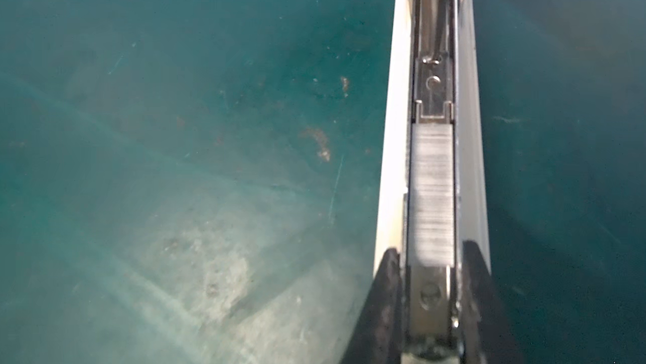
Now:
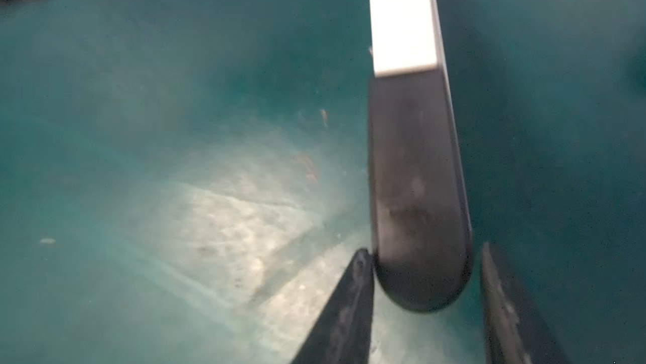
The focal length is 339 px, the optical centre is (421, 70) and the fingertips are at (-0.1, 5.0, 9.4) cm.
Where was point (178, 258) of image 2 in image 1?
[138, 252]
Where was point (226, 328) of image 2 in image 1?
[187, 356]
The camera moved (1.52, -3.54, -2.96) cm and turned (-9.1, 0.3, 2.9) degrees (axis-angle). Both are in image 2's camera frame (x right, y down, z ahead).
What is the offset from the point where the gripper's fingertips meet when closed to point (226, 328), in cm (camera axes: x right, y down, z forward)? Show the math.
Same point in image 1: (187, 356)
Lens distortion: small, but non-square pixels can throw off triangulation
Depth by eye ≈ 14.5 cm
Right of the camera ≈ -8.4 cm
Down from the camera ≈ 10.4 cm
Offset = (right, down, depth) - fingertips = (-8.4, 10.4, 14.5) - (-0.1, 5.0, 9.4) = (-8.3, 5.4, 5.1) cm
Would the fingertips close on that exact spot? no
